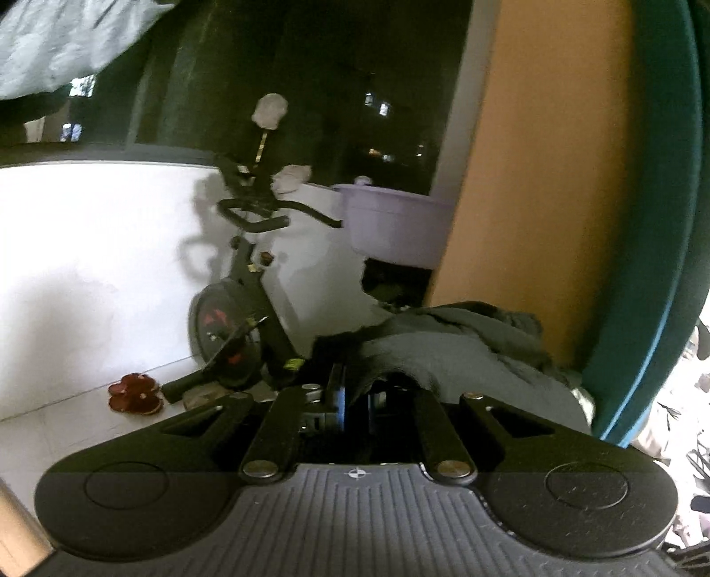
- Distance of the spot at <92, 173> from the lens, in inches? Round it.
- That's 34 inches.
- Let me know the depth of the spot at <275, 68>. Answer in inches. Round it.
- That's 57 inches.
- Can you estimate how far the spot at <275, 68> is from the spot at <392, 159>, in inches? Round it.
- roughly 34 inches
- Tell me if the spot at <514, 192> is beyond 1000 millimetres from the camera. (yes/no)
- no
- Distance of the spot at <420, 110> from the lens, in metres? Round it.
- The spot at <420, 110> sits about 1.31 metres away.
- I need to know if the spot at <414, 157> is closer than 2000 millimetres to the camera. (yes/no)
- yes
